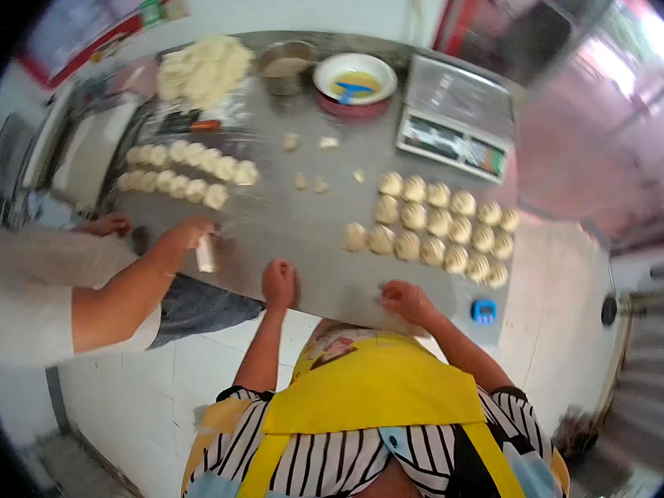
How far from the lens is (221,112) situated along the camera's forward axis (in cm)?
70.4

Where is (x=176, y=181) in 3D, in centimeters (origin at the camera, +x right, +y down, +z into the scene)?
(-45.1, -19.5, 61.9)

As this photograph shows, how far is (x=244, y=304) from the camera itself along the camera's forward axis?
44.07 inches

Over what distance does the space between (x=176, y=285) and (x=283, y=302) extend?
1.136ft

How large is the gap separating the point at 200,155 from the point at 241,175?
168 mm

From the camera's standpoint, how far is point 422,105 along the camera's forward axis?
0.583m

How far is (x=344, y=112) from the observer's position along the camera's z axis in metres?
0.719

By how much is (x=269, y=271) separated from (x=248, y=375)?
0.762 feet

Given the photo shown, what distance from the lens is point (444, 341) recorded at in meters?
0.417

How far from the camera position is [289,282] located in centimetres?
57.0

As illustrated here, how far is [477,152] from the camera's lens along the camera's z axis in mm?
586

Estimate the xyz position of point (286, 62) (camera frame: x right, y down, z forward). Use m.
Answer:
(-0.157, -0.590, 0.645)

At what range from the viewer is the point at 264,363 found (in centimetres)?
43.5

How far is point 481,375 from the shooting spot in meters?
0.353

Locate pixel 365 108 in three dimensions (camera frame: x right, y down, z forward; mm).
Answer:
(97, -435, 704)

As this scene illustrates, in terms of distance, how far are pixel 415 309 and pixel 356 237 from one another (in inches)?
8.63

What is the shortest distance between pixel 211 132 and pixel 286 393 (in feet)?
2.497
